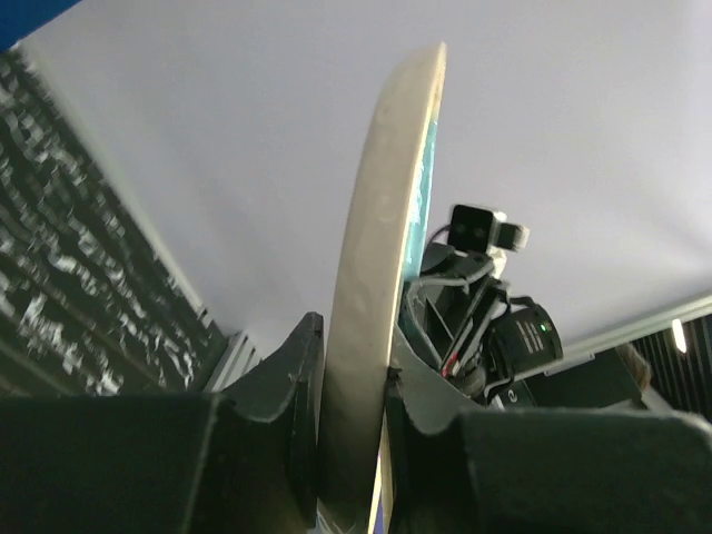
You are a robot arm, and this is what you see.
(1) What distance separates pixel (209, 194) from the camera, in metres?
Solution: 0.754 metres
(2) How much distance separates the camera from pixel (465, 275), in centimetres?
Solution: 32.0 centimetres
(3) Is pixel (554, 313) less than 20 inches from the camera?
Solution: nope
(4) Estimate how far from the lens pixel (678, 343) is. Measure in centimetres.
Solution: 366.2 centimetres
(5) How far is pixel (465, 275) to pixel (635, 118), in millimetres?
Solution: 580 millimetres
